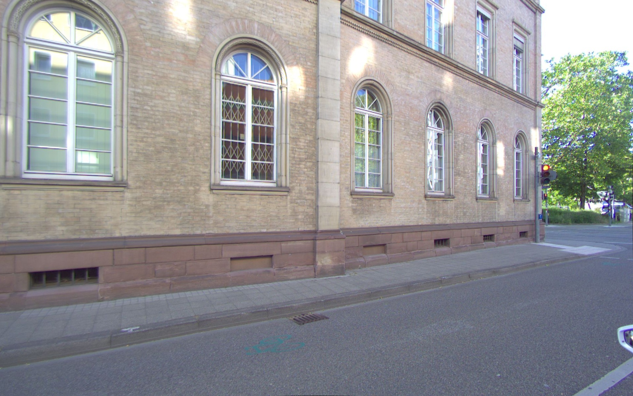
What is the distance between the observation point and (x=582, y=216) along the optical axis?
30.9 meters

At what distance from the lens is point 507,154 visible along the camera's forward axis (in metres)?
13.2

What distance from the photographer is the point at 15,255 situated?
15.1ft

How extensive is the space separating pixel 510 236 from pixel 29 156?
48.5ft

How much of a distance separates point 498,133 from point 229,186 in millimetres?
11131

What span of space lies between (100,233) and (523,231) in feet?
49.8

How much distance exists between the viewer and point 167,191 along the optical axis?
560cm

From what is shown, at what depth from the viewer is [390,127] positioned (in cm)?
887

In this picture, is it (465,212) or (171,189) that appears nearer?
(171,189)

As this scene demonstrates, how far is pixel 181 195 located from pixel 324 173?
114 inches

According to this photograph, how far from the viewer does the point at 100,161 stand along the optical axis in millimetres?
5727

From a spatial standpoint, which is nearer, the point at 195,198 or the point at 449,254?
the point at 195,198

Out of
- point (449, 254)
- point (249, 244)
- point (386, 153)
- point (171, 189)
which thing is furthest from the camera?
point (449, 254)

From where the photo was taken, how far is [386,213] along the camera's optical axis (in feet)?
28.4

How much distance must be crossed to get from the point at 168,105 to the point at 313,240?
3.63 meters

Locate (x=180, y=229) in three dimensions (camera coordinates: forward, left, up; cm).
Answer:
(569, 242, -49)

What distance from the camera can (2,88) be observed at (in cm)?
462

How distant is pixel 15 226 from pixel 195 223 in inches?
95.7

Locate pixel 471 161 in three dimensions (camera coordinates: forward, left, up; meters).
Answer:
(11.43, -5.39, 1.32)

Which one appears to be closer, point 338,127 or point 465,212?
point 338,127

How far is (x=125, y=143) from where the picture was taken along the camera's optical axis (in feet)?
17.5

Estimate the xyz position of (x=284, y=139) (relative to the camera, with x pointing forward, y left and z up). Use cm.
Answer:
(664, 70, 120)

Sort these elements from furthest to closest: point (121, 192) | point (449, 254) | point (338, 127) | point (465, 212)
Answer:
point (465, 212) > point (449, 254) > point (338, 127) > point (121, 192)
